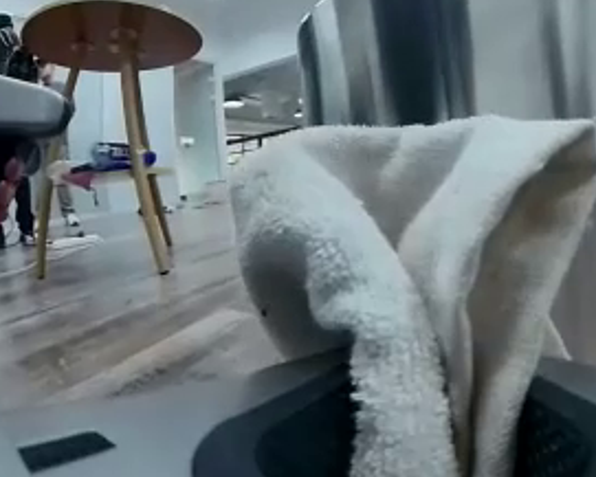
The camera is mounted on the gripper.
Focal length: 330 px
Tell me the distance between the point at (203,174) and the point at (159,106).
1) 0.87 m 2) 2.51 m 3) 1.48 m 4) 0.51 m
3) 1.48 m
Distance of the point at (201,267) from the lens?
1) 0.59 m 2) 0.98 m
2) 0.98 m
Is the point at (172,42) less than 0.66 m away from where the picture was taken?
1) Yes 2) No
2) No
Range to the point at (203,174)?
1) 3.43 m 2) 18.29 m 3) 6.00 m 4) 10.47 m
3) 6.00 m
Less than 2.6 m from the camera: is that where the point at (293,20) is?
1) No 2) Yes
1) No
